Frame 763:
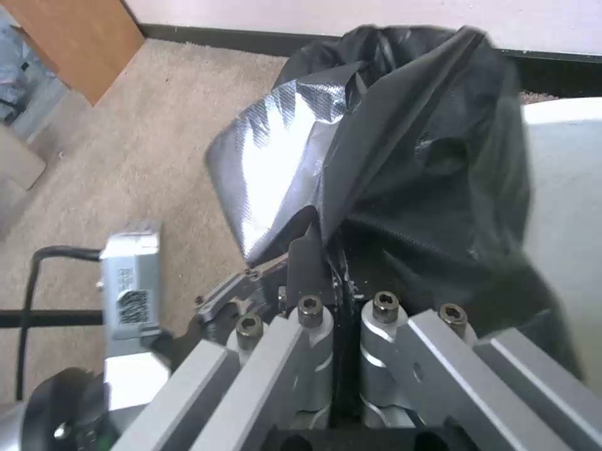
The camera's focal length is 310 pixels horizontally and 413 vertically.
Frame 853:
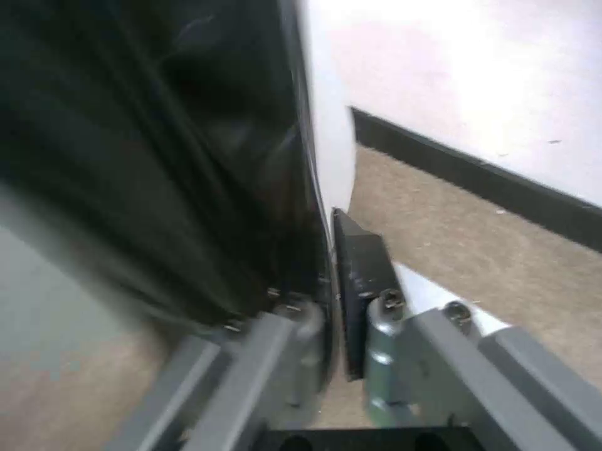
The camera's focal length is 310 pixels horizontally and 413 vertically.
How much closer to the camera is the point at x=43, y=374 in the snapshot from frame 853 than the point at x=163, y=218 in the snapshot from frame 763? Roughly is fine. 30 cm
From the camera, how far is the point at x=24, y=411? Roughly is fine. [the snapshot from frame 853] ~42 cm
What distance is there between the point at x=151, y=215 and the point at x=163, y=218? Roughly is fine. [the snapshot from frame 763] ~5 cm
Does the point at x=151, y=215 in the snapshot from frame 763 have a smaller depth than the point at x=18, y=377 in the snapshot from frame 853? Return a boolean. False
